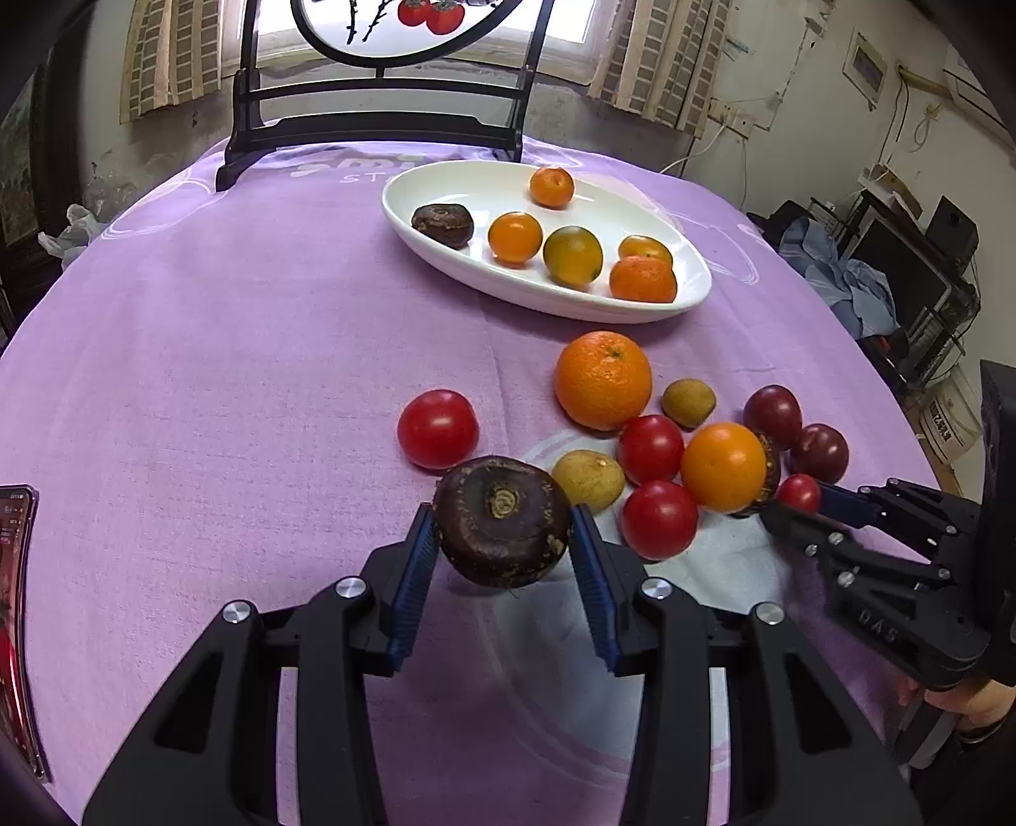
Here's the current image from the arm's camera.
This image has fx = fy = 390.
- Distance of the wooden screen stand near (375, 128) relative to the white oval plate near (635, 312)? Answer in cm. Return JSON.
- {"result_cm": 39.9}
- Work out which of the dark brown passion fruit near (503, 521) and the white oval plate near (635, 312) is closer to the camera. Return JSON.
- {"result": "dark brown passion fruit"}
- how wide the dark brown passion fruit near (503, 521) is? Answer in cm. Return JSON.
- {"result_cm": 4.1}
